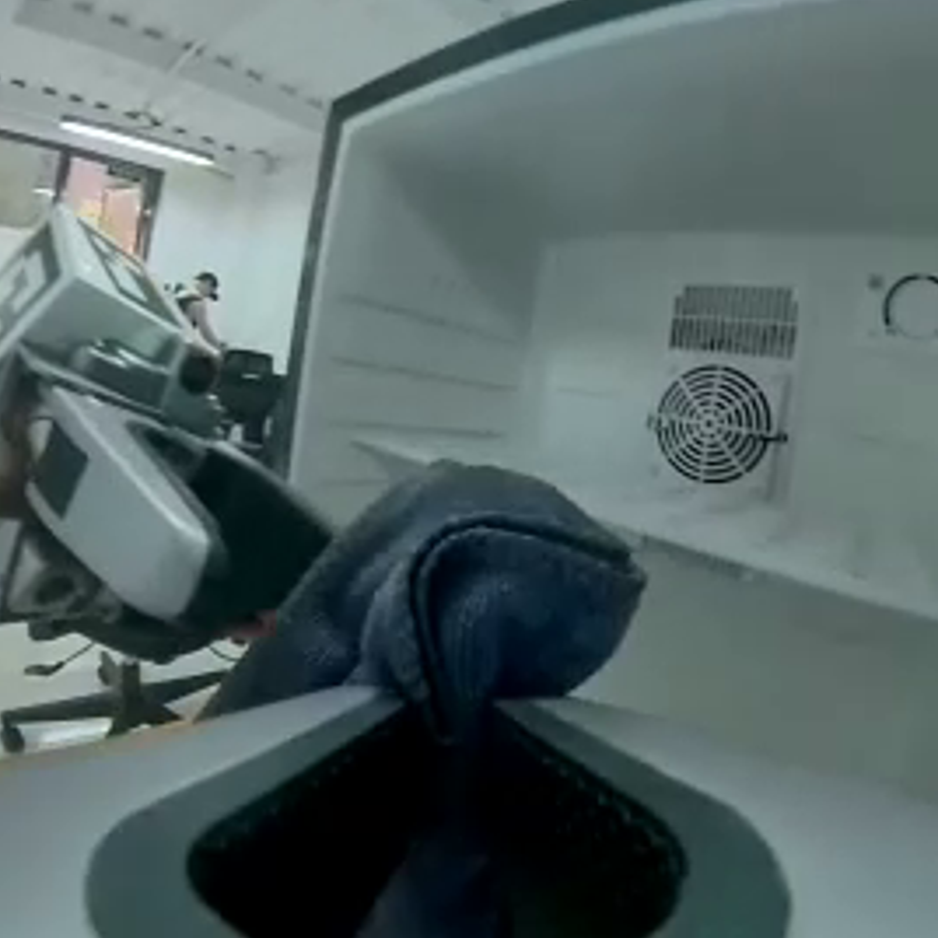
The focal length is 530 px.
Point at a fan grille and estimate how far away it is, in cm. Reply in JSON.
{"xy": [712, 418], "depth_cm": 33.7}
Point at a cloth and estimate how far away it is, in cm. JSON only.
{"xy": [470, 586], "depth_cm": 10.1}
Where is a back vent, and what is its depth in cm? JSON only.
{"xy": [712, 320], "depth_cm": 35.2}
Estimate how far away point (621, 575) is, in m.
0.104
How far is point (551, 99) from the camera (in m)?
0.234
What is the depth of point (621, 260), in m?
0.401
